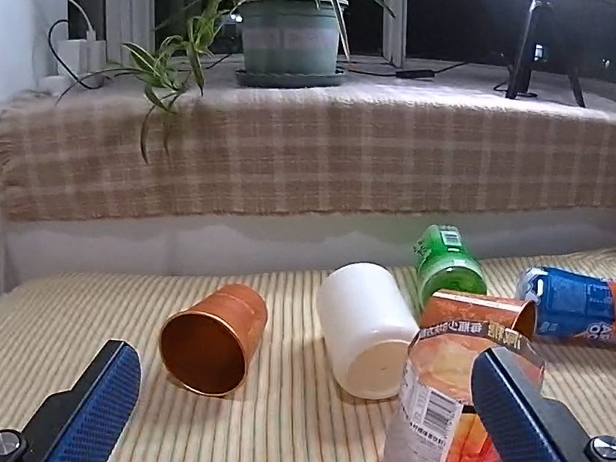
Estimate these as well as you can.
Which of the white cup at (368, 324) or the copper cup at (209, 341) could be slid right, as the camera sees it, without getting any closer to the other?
The white cup.
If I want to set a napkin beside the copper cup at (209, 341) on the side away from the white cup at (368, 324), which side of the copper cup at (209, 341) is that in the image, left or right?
Left.
